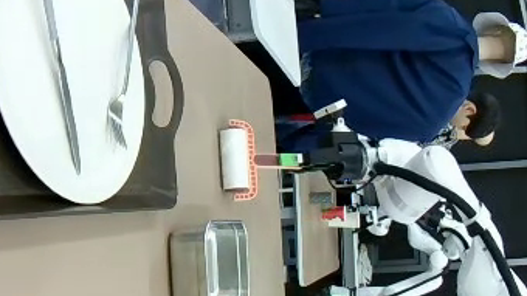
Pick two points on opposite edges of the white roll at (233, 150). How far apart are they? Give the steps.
Physical size ≈ 10.4 cm
Edges: (232, 127), (237, 189)
Size in the image = √((237 − 232)² + (189 − 127)²) = 62 px
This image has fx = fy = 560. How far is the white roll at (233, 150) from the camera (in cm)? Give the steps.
Depth = focal length × physical size ÷ size in the image = 560 × 10.4 ÷ 62 = 93.9 cm
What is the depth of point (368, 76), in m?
1.95
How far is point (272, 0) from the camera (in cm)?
151.8
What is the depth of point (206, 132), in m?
0.88
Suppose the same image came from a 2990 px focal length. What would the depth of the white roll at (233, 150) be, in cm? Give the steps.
Depth = focal length × physical size ÷ size in the image = 2990 × 10.4 ÷ 62 = 501.5 cm
